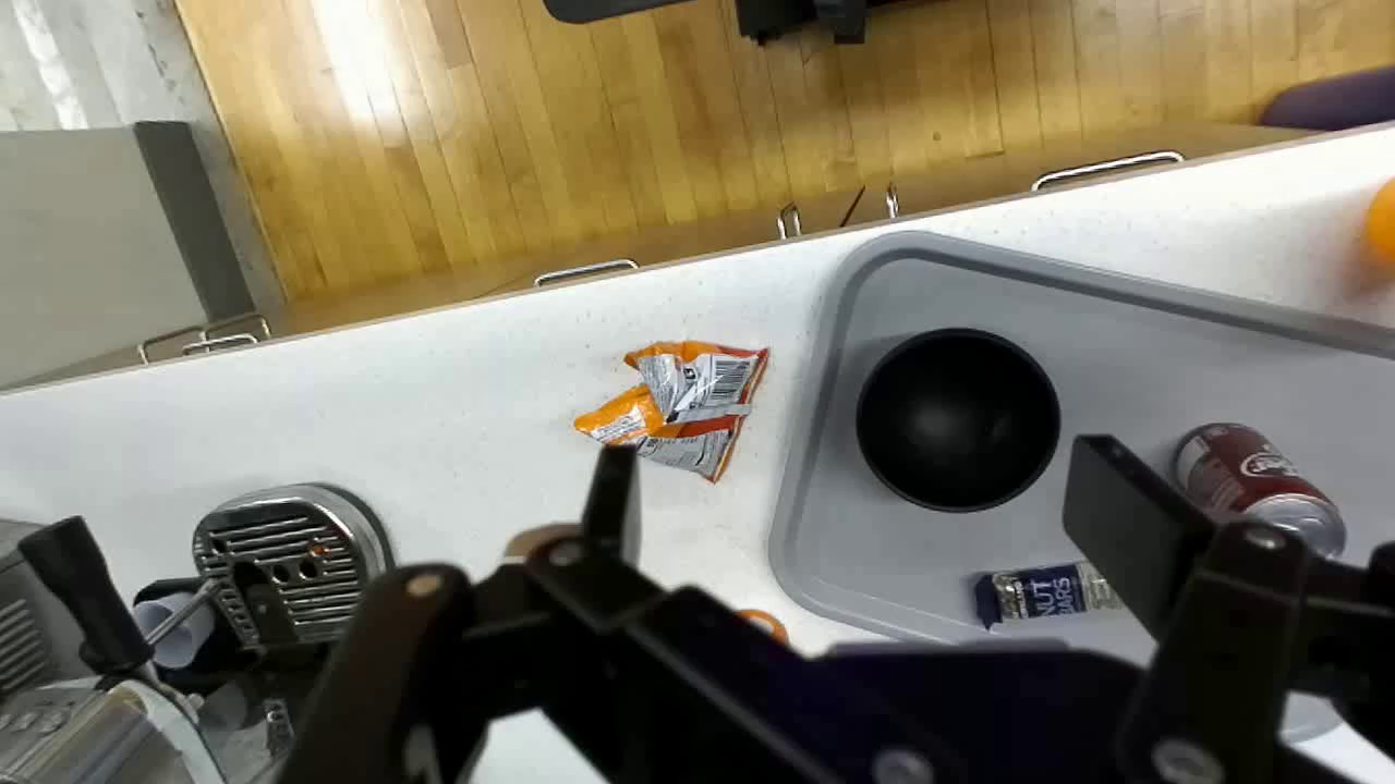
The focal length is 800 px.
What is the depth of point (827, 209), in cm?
127.7
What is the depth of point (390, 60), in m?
1.502
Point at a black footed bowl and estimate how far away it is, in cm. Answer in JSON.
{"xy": [958, 418], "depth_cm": 54.7}
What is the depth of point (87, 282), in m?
1.429
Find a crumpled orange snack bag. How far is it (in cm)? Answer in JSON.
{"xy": [681, 402], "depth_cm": 55.2}
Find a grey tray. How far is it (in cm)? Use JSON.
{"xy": [812, 490], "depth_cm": 60.5}
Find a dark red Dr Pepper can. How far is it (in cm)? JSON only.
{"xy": [1242, 480], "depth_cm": 45.2}
